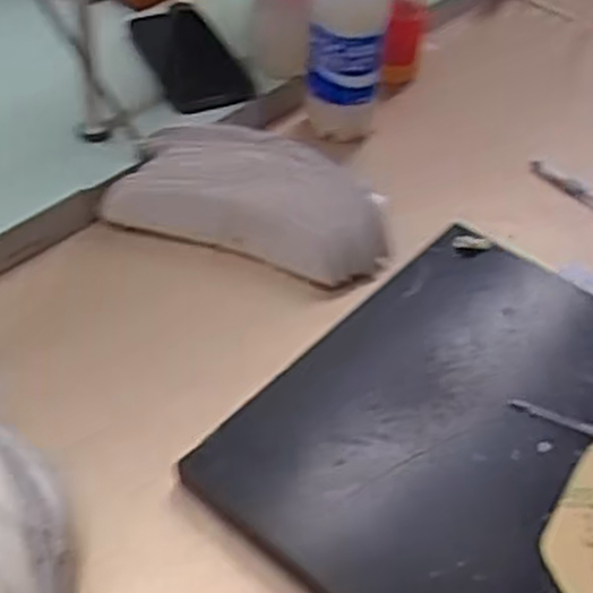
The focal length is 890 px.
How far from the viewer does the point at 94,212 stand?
2.277 feet

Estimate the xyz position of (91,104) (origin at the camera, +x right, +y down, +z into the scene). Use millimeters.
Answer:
(-169, -158, 732)

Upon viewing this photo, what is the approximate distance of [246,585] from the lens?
50.3cm

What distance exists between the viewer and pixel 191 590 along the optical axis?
19.67 inches

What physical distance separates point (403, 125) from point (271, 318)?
280 millimetres

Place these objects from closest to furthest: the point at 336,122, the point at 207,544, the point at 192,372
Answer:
the point at 207,544, the point at 192,372, the point at 336,122

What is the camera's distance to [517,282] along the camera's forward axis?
64.7 cm

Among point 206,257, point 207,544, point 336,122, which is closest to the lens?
point 207,544

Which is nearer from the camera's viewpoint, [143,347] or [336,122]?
[143,347]

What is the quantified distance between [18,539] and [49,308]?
26.7 centimetres

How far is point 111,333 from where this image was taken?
64.4 centimetres

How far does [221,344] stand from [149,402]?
0.070m

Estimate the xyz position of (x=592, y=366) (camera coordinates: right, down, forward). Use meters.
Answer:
(0.194, 0.046, 0.592)

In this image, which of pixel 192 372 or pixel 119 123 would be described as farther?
pixel 119 123

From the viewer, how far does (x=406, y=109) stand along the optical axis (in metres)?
0.851

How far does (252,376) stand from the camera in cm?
61.3

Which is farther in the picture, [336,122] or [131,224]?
[336,122]

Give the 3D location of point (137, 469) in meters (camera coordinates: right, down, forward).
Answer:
(-0.098, 0.107, 0.556)

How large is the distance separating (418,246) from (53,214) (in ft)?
0.925

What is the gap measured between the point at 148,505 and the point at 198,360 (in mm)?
118

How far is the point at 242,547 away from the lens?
0.516m

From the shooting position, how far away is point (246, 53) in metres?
0.831

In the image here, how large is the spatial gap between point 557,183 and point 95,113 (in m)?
0.396
